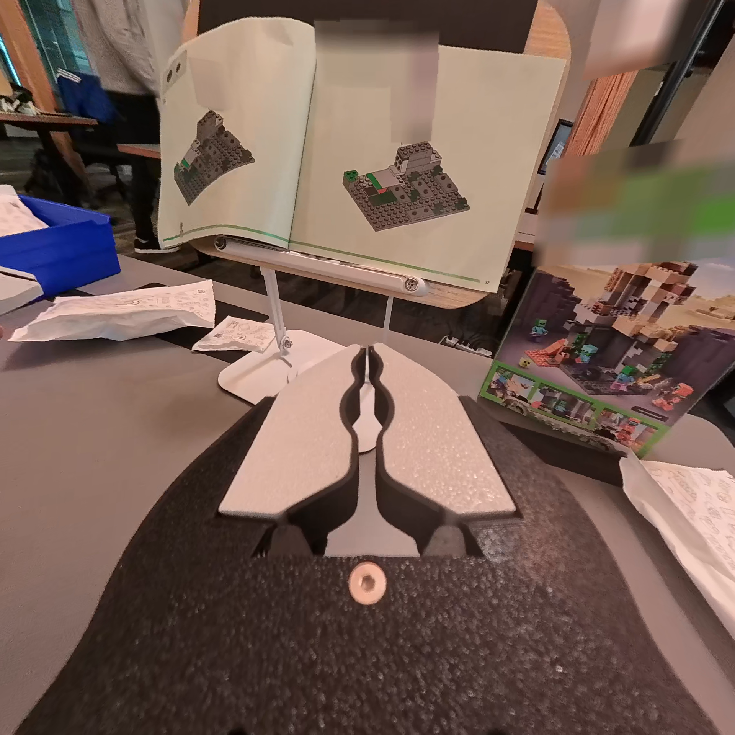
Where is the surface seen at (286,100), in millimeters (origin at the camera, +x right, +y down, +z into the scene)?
(-68, -224, 259)

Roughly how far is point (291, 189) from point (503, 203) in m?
0.18

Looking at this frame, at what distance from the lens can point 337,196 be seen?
0.912ft

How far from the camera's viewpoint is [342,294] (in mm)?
2239

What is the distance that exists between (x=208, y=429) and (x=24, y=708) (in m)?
0.20

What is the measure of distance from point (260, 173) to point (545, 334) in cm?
33.3

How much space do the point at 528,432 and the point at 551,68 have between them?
348 mm

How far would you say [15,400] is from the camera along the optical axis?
334 mm

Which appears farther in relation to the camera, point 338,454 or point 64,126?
point 64,126

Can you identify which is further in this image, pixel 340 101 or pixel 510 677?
pixel 340 101

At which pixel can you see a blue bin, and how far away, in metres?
(59,242), 0.486 metres

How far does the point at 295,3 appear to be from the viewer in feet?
0.85

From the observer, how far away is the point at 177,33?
368.8cm

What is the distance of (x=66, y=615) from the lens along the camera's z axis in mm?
203

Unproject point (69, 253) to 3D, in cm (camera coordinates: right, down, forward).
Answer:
(-48.7, -18.5, 50.4)

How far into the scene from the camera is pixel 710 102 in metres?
3.72

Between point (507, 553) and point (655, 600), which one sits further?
point (655, 600)

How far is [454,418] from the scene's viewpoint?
87mm
